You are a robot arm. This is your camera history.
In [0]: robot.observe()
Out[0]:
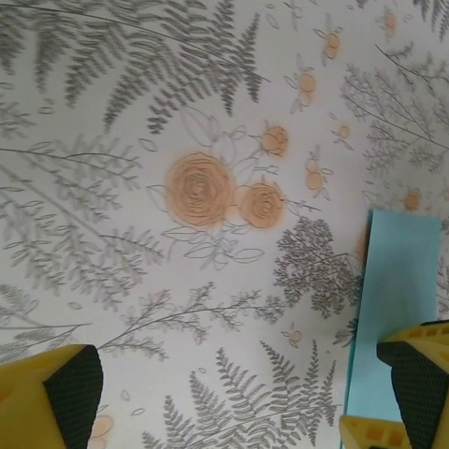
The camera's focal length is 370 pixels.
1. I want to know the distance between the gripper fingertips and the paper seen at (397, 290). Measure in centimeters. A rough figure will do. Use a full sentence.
The paper seen at (397, 290) is located 23 cm from the end effector's fingertips.
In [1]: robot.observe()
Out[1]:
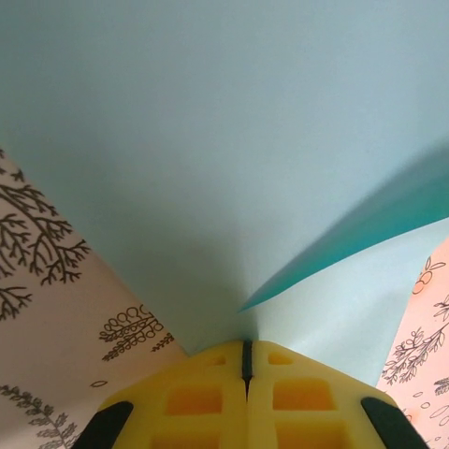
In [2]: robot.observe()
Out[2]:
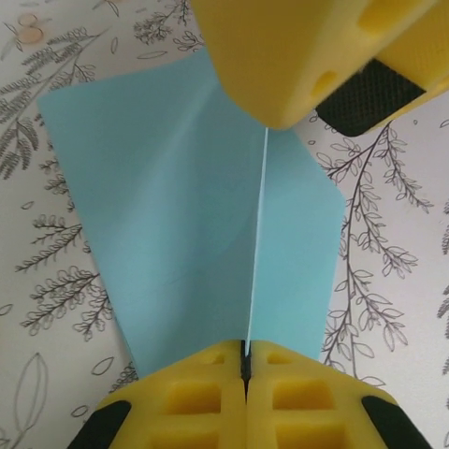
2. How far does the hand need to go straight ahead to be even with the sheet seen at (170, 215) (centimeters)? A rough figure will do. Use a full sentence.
The approach depth from the fingertips to the sheet seen at (170, 215) is about 5 cm.
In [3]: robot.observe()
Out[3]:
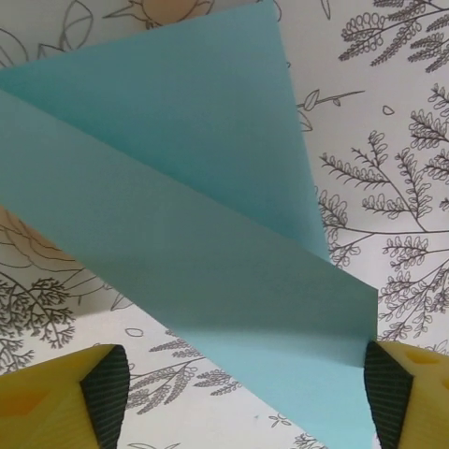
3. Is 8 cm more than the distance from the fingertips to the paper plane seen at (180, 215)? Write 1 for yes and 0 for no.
1
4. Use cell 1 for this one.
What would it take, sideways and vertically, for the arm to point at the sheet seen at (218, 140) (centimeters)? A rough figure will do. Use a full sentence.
In the plane perpendicular to the gripper's axis, the tool must move to align with the sheet seen at (218, 140) by 1 cm to the left and 6 cm up.
